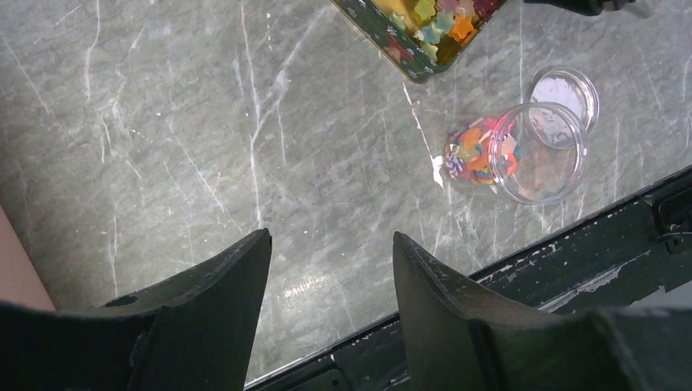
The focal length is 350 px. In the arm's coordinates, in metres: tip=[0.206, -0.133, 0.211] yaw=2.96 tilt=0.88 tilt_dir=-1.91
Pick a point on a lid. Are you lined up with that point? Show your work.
Lid: pixel (561, 85)
Where the gripper would land if lowered vertically: (300, 211)
Gap right in the image: about 0.284 m
Gap up in the image: about 0.140 m
Image right, in the arm's axes = (cos(yaw), sin(yaw)) = (cos(2.96), sin(2.96)) = (-0.984, 0.181)
Image up, in the arm's axes = (-sin(yaw), cos(yaw)) = (-0.181, -0.984)
Move = gap right * image right + gap up * image up = 0.284 * (-0.984, 0.181) + 0.140 * (-0.181, -0.984) = (-0.305, -0.086) m
New position = tip + move = (0.206, -0.133) + (-0.305, -0.086) = (-0.099, -0.219) m
Length of the move = sqrt((-0.305)^2 + (-0.086)^2) = 0.317 m
Lined up (within 0.02 m)? 0.317 >= 0.02, so no
